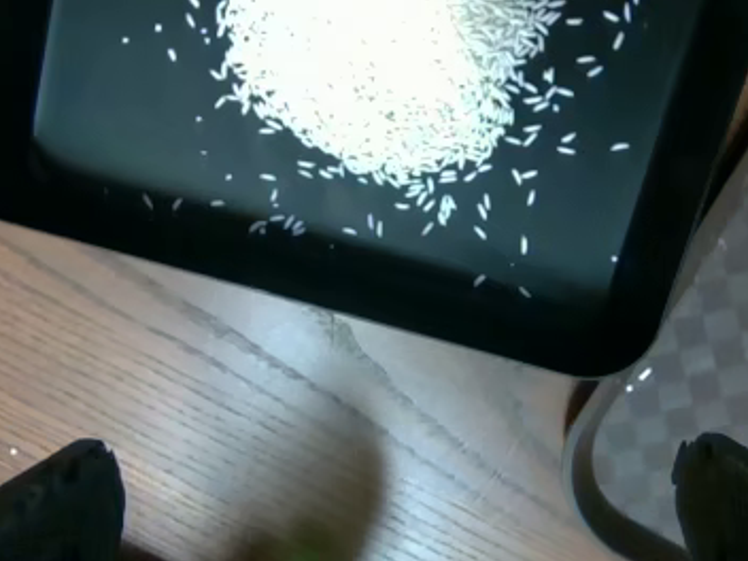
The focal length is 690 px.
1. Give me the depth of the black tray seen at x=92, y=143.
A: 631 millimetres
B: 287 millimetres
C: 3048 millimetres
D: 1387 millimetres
B
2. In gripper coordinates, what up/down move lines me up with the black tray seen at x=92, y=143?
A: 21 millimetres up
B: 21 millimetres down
B
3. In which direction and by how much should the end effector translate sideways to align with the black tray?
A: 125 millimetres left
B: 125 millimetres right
A
